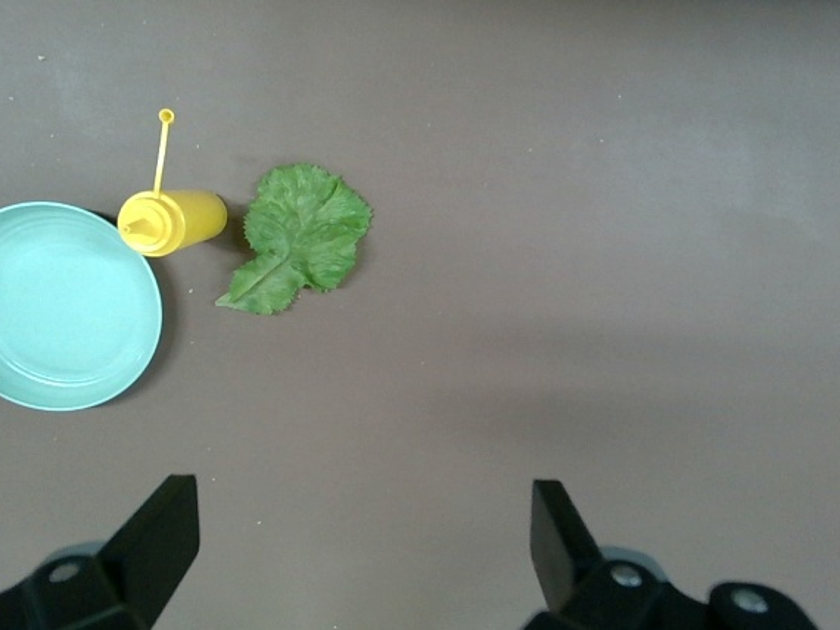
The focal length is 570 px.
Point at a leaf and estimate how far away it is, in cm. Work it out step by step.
Position in the image: (307, 220)
Endpoints: (277, 311), (324, 170)
Size in the image = √((324 - 277)² + (311 - 170)²) = 149 px
Real size ≈ 14.3 cm
Depth = focal length × real size / size in the image = 570 × 14.3 / 149 = 54.7 cm
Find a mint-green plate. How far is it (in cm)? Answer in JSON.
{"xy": [47, 303], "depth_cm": 53.9}
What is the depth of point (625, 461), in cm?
61.0
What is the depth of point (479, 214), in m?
0.56
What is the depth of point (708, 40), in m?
0.55
